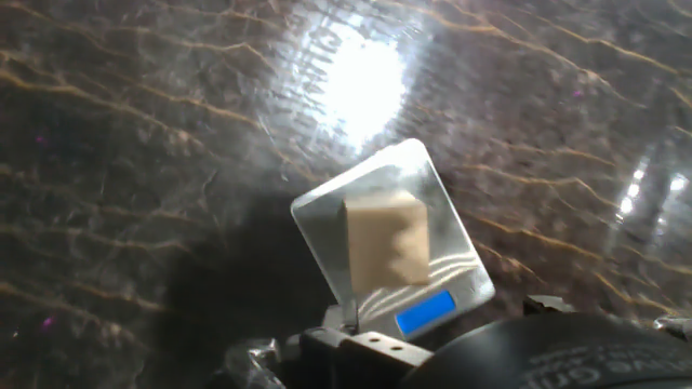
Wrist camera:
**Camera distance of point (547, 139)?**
36.2 cm

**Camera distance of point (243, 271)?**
35.7 cm

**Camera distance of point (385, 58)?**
34.9 cm

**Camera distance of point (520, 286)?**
37.0 cm

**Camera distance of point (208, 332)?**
36.0 cm

